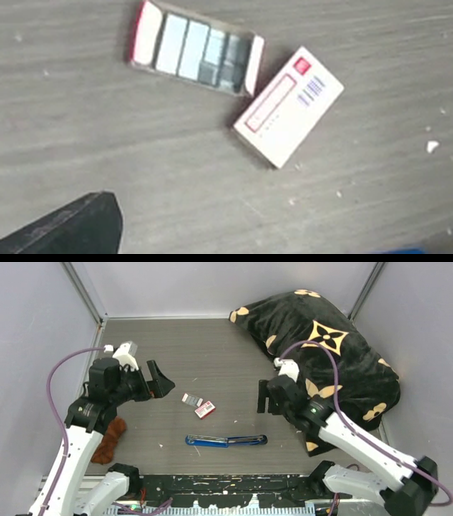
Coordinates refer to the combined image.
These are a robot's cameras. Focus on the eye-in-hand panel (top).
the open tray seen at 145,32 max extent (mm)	73
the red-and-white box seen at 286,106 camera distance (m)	0.395
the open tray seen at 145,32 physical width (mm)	40
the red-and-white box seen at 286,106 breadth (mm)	39
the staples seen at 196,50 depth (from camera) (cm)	38.2
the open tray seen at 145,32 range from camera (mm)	364
